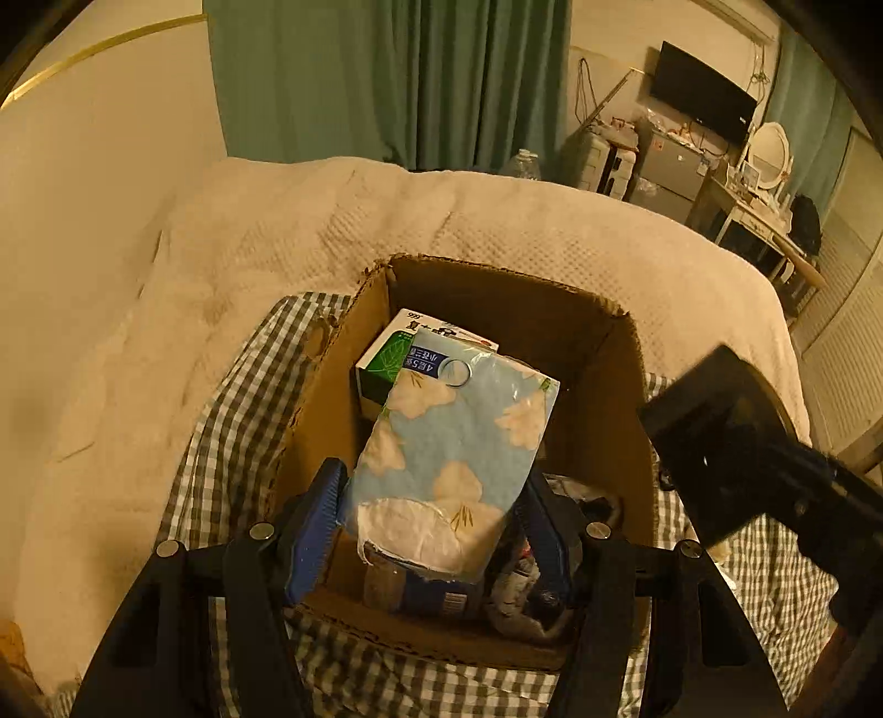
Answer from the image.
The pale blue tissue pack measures 52 millimeters across.
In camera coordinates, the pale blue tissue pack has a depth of 103 millimeters.
